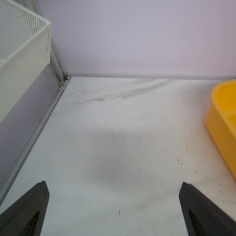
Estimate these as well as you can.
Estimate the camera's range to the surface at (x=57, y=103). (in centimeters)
Looks like 36.4 cm.
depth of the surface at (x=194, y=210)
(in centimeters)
Approximately 7.9 cm.
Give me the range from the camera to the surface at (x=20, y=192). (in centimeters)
24.0 cm, roughly.
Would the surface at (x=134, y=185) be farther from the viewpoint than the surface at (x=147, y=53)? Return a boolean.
false
